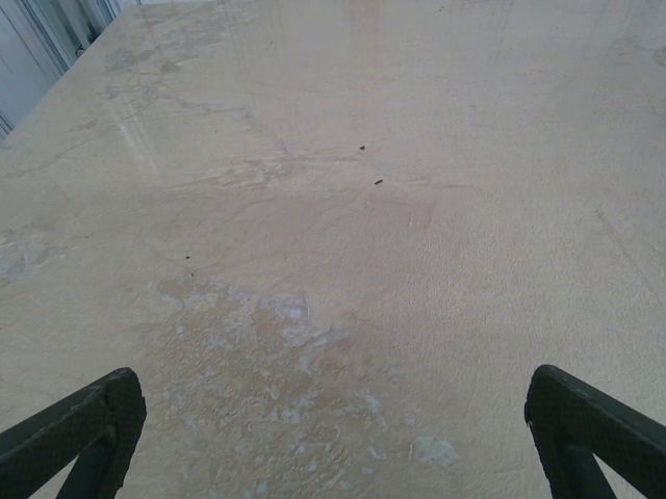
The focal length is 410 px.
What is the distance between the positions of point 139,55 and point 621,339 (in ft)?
1.273

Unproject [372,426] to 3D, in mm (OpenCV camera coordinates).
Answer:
(15, 65, 145)

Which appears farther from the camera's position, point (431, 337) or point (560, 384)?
point (431, 337)

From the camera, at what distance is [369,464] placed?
137 mm

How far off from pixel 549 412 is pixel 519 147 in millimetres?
186

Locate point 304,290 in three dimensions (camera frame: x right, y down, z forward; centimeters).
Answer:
(-1.1, 2.0, 18.3)

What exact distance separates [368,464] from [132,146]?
0.772ft

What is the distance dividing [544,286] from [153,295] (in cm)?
17.6

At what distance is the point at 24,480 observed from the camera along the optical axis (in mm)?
61

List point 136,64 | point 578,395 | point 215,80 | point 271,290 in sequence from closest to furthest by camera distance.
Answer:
point 578,395, point 271,290, point 215,80, point 136,64

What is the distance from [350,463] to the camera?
0.453 feet

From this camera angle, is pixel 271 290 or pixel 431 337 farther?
pixel 271 290

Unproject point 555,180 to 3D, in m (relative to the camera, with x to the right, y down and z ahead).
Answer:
(0.120, -0.035, 0.213)

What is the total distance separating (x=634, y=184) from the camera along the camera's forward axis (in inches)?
8.14

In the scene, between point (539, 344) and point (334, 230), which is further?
point (334, 230)

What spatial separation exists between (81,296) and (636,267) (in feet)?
0.831

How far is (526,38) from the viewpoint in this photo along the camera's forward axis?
30.8cm

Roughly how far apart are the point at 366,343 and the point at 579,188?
141mm

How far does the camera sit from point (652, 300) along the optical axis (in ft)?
0.545

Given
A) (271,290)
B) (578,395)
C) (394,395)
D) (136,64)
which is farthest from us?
(136,64)

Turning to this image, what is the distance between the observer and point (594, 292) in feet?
0.559

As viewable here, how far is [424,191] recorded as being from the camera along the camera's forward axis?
216 millimetres

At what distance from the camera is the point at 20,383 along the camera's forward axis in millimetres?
166
